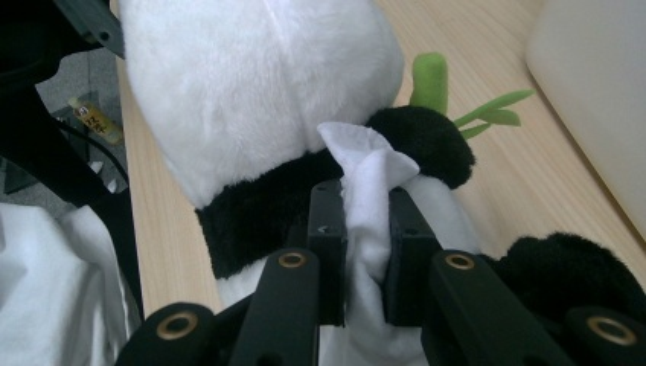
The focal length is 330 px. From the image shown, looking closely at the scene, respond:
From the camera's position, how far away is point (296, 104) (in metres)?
0.126

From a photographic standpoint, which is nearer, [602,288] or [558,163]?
[602,288]

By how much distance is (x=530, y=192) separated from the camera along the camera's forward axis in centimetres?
23.3

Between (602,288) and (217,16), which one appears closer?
(602,288)

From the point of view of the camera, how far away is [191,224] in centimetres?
26.0

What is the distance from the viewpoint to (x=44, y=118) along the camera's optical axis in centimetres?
40.6

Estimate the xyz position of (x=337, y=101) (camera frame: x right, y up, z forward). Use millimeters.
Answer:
(5, 30, 121)

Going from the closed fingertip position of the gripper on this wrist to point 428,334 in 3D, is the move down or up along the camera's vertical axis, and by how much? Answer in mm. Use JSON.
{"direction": "down", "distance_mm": 27}

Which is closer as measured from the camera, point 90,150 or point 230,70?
point 230,70

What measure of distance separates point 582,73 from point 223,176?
234 mm

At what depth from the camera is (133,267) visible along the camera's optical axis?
1.125ft

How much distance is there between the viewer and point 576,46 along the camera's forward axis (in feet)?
0.700

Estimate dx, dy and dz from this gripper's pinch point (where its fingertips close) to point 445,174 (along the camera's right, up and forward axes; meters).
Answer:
(0.034, 0.009, 0.003)

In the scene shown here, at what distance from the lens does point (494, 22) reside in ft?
1.018

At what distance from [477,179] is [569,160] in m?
0.067

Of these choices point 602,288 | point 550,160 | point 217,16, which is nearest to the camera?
point 602,288

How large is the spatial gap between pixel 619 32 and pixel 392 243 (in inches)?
7.99

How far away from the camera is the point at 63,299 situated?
0.919ft

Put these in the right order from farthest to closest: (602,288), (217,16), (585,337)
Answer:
(217,16) → (602,288) → (585,337)

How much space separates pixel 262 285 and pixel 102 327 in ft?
1.035

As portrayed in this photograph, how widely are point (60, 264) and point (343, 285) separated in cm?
33.1

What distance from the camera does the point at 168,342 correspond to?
51 millimetres

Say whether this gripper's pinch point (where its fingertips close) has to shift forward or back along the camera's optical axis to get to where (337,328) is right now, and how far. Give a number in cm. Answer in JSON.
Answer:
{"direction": "back", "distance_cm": 2.9}

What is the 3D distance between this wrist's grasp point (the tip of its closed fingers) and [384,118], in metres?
0.038

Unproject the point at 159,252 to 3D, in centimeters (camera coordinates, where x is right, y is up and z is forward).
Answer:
(-12.6, -5.3, 25.3)

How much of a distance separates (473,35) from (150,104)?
29.4 cm

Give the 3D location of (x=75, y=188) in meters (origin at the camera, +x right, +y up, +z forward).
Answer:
(-0.368, -0.008, 0.488)
